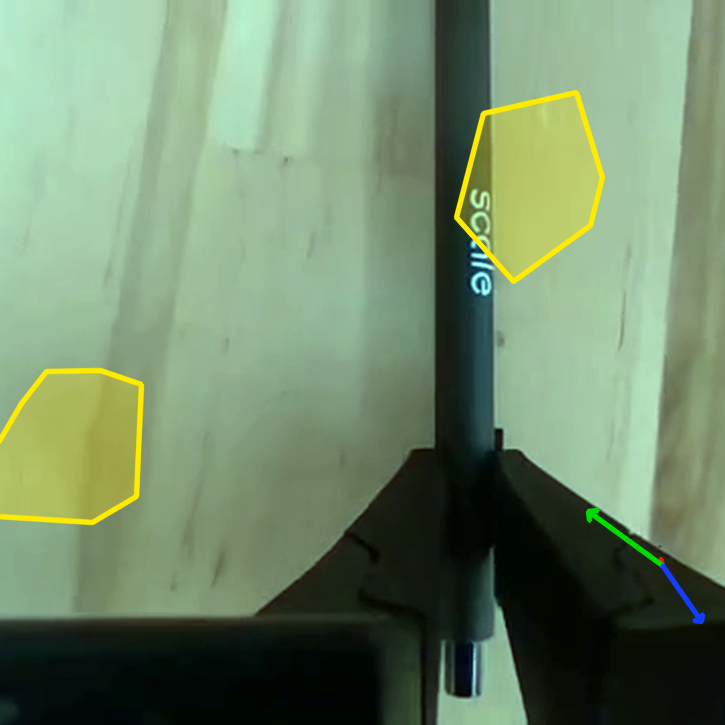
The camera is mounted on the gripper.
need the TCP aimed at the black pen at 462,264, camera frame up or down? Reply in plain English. Shift up.
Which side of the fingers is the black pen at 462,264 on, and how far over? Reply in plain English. My estimate is 0.5 centimetres left.
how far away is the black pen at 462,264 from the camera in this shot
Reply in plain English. I'd estimate 7.9 centimetres.
